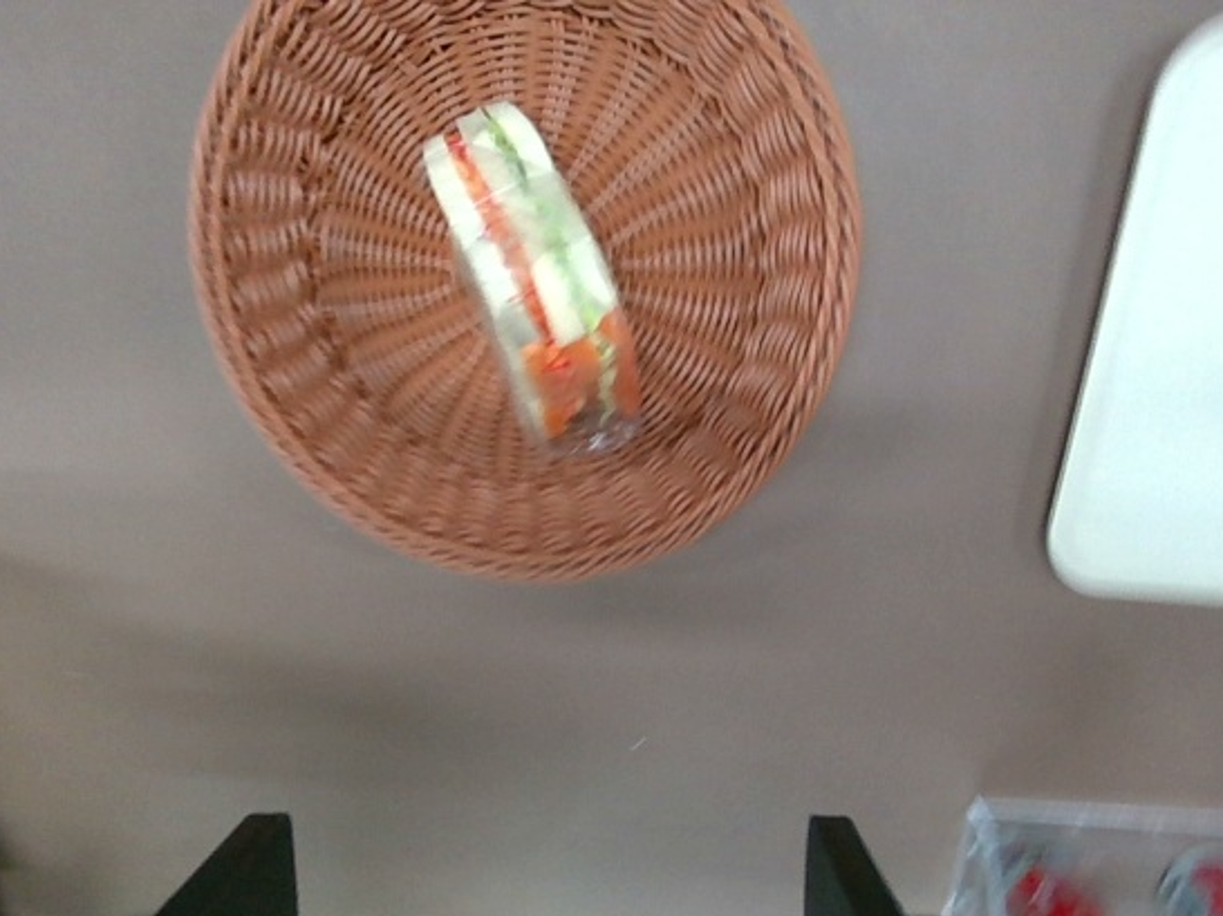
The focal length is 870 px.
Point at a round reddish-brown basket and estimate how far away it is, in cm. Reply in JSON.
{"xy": [323, 404], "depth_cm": 43.1}
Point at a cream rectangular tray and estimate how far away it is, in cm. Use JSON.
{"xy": [1219, 337], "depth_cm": 42.0}
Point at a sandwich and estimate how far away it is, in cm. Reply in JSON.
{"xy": [531, 305], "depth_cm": 32.5}
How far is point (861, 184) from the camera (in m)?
0.407
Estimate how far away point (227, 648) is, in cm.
52.0
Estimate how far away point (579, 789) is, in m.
0.540
